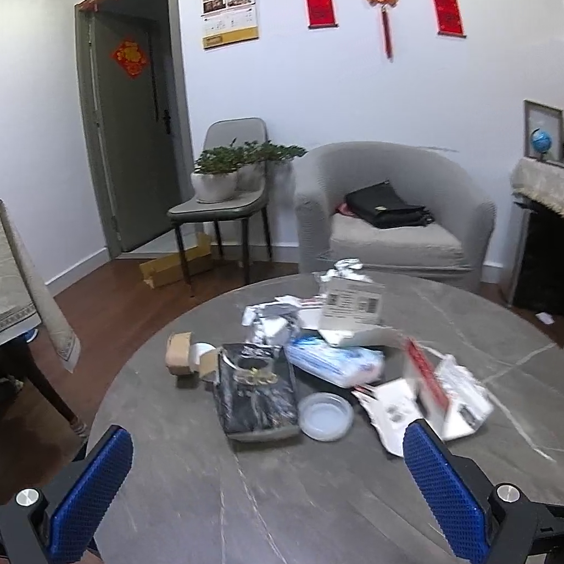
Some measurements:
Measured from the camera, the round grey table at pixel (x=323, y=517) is 18 centimetres away.
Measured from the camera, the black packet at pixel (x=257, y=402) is 23 centimetres away.
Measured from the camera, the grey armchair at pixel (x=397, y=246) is 104 centimetres away.
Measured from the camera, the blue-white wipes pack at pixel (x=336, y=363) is 26 centimetres away.
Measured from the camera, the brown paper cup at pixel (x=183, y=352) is 29 centimetres away.
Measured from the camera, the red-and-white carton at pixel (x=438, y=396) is 21 centimetres away.
